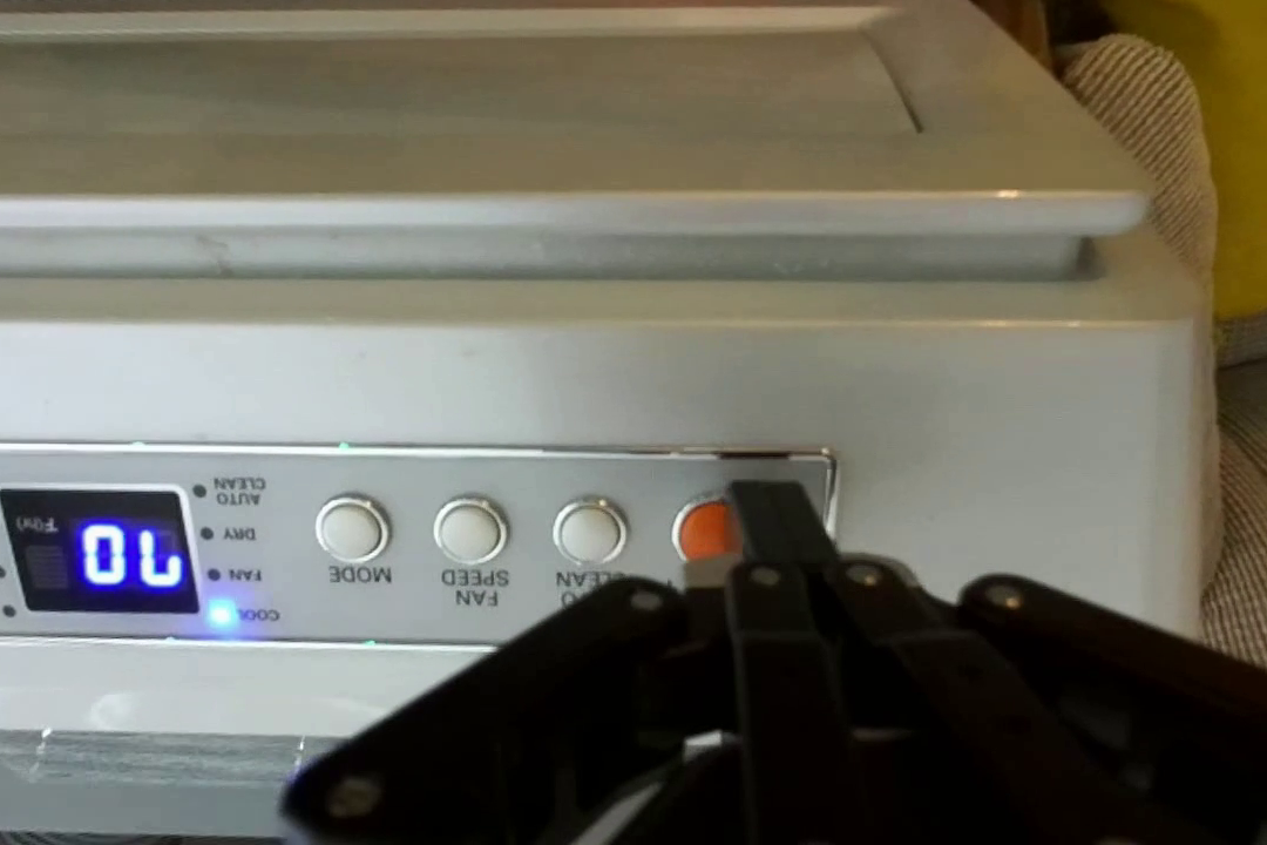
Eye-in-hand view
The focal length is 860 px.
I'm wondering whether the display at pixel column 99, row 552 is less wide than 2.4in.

yep

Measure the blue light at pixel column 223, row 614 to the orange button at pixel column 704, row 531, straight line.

11.0cm

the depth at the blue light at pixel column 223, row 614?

19.4cm

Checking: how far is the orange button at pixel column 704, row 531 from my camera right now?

18.3cm

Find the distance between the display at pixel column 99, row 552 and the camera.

19.1cm

